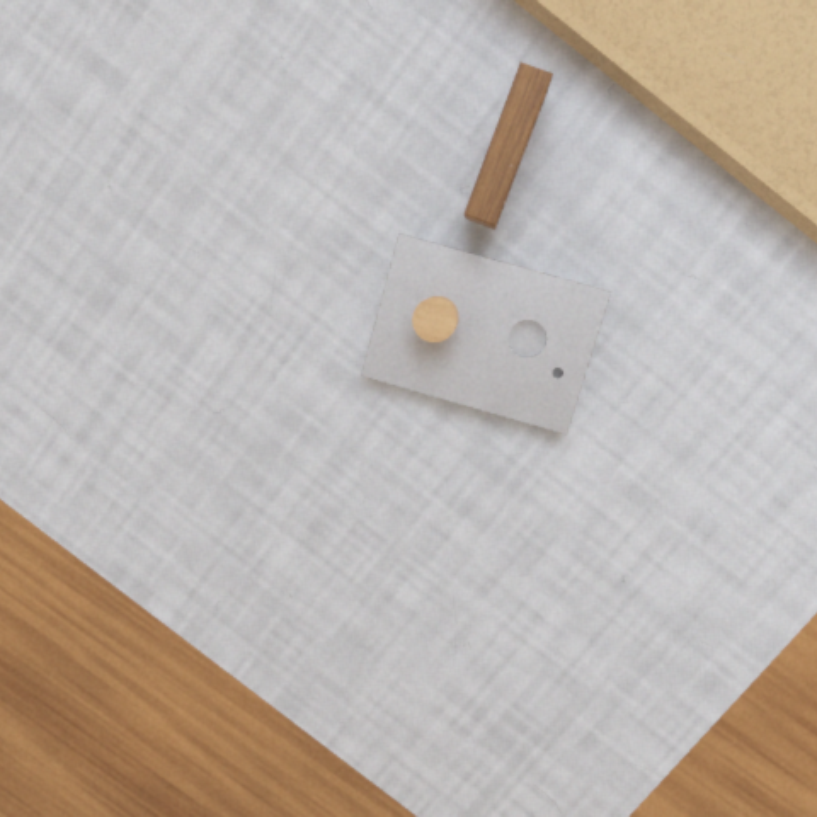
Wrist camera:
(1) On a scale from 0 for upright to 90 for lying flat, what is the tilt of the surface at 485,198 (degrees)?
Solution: 90
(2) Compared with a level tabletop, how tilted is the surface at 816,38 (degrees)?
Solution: 0
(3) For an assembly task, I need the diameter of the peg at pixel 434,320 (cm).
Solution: 2
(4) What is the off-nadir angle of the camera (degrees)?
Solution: 10
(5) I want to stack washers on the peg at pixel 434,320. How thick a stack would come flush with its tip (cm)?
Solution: 2
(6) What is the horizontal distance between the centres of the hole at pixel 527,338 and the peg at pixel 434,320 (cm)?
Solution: 4
